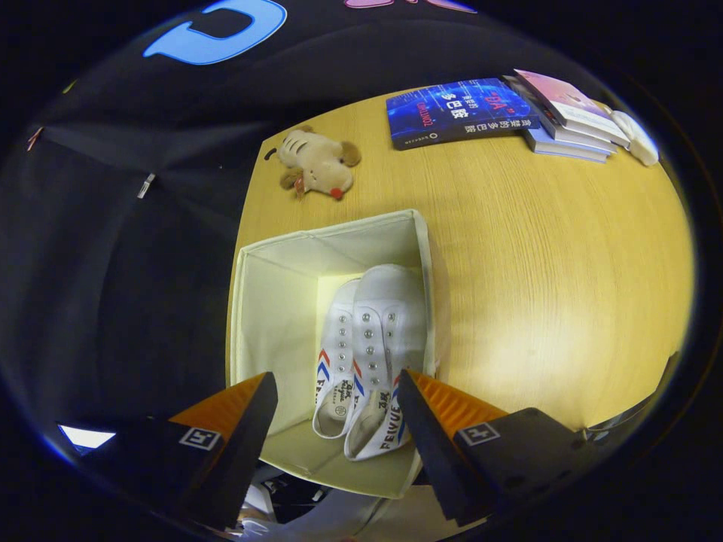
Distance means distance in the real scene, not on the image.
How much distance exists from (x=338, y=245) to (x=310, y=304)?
15.9 cm

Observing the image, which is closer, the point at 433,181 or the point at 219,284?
the point at 433,181

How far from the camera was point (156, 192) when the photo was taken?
638 mm

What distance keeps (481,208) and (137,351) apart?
1.009 meters

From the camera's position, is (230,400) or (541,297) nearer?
(230,400)

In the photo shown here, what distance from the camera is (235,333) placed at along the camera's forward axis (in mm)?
244

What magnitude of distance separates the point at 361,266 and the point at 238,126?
2.410ft

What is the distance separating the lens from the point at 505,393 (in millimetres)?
242

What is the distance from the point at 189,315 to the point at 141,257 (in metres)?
0.304

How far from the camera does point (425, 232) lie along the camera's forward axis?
174 mm

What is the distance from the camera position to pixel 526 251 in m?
0.278

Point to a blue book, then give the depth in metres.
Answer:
(457, 111), 0.309 metres

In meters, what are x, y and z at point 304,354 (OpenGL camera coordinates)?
(-0.082, -0.141, -0.336)

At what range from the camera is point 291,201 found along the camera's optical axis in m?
0.499

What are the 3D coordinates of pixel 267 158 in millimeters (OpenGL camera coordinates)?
(-262, 379, -611)

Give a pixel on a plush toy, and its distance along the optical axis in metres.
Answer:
(318, 162), 0.395 metres

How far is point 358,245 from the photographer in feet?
0.773

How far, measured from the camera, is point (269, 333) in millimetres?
283

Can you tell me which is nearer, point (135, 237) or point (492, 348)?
point (492, 348)
